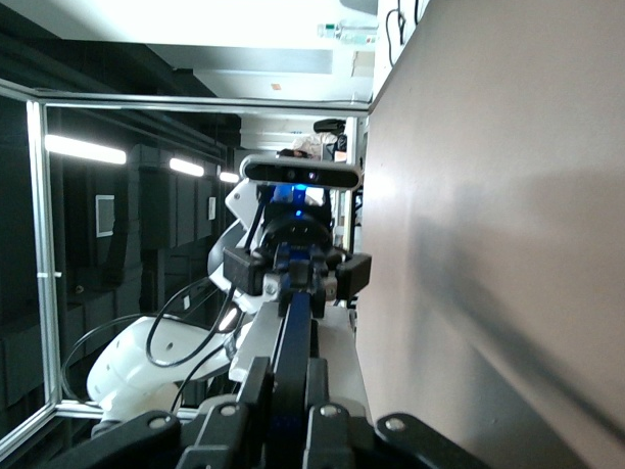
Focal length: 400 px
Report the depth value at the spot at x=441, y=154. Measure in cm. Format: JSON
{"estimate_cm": 47.5}
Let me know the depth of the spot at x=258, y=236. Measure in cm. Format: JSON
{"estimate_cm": 35.0}
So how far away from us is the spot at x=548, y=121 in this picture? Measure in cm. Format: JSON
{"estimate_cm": 24.5}
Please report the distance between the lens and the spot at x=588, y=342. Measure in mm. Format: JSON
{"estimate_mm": 198}
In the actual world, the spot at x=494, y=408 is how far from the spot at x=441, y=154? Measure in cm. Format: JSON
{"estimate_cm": 28.9}
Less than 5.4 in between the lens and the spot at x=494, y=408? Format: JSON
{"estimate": false}
